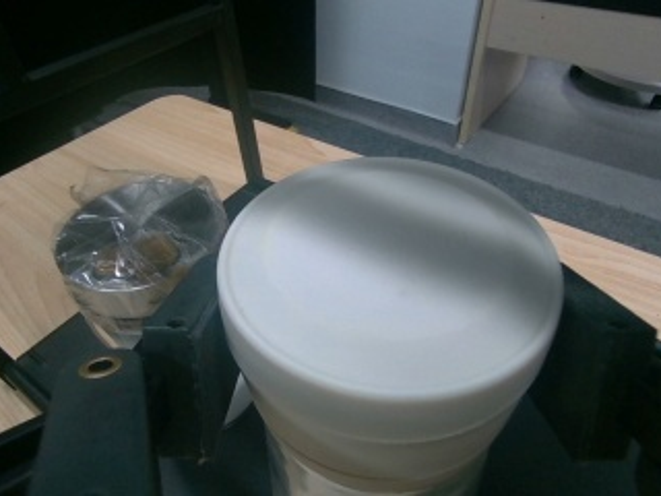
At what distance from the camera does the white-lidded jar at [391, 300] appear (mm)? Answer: 70
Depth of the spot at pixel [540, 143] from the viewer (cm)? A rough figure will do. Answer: 162
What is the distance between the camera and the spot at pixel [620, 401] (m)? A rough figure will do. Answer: 0.07
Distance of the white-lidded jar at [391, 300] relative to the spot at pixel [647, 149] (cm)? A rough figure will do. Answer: 190
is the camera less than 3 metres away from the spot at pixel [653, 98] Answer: Yes
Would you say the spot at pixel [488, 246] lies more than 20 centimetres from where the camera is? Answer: No
